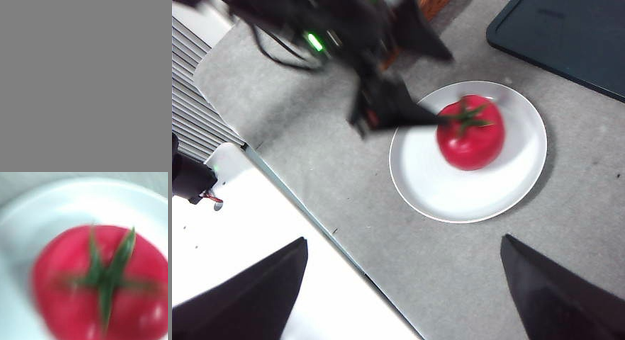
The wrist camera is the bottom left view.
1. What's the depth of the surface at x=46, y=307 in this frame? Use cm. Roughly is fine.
Estimated at 17 cm.
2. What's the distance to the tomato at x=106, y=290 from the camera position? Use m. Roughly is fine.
Around 0.17 m.
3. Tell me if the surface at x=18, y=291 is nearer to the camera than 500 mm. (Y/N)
Y
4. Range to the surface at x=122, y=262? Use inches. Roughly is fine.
Around 7 in.
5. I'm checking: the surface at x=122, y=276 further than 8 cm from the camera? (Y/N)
Y
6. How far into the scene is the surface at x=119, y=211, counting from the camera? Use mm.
239 mm from the camera.
